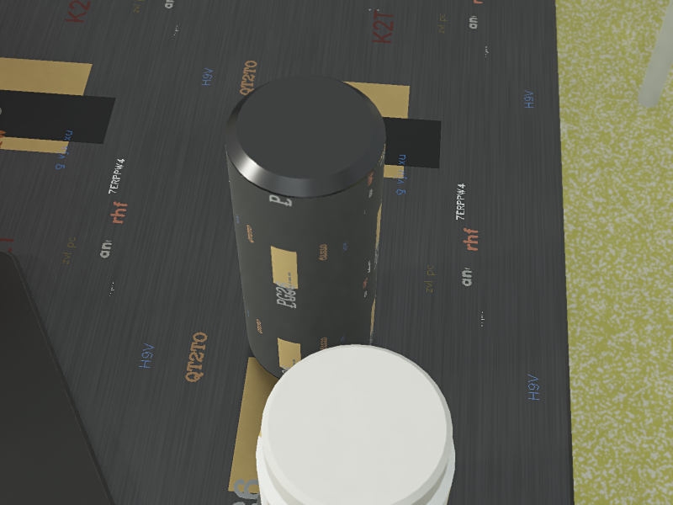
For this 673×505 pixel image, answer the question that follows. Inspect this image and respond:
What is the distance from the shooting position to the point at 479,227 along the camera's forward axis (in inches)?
19.63

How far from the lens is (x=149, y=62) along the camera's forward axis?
557 mm

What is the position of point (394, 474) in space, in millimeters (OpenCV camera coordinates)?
(17, 63, 312)

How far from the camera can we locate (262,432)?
0.321 metres

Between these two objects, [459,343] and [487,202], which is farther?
[487,202]

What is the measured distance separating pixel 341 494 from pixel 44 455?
163 mm

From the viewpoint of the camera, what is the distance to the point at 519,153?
1.719ft

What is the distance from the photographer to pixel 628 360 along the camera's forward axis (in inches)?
48.38

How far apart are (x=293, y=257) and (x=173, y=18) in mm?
250

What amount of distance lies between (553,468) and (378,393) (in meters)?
0.134

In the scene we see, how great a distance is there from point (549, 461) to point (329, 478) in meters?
0.150

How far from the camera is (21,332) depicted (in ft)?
1.496

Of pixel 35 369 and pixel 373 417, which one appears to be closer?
pixel 373 417

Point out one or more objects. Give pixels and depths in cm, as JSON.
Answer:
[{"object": "can", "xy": [306, 215], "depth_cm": 35.1}]

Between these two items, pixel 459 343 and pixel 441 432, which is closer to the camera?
pixel 441 432

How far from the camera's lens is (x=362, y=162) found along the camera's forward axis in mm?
348

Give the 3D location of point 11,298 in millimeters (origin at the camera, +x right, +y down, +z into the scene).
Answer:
(-139, 20, 465)

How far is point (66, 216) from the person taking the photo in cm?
50.1
